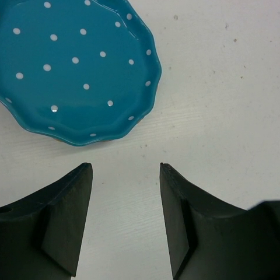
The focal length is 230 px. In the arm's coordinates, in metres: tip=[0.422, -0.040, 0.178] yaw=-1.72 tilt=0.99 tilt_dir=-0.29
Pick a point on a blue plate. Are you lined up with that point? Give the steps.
Blue plate: pixel (65, 70)
Where the gripper would land, going straight down: (104, 165)
Offset right in the image ~ -0.049 m
Offset up in the image ~ 0.105 m
Image right, in the arm's axes = (cos(yaw), sin(yaw)) = (cos(-1.72), sin(-1.72)) = (-0.149, -0.989)
Image up, in the arm's axes = (-sin(yaw), cos(yaw)) = (0.989, -0.149)
Move = offset right * image right + offset up * image up = -0.049 * (-0.149, -0.989) + 0.105 * (0.989, -0.149) = (0.111, 0.033) m
Target = tip + move = (0.422, -0.040) + (0.111, 0.033) = (0.533, -0.007) m
Distance to move = sqrt(0.111**2 + 0.033**2) = 0.116 m
Lined up (within 0.02 m)? 0.116 >= 0.02, so no
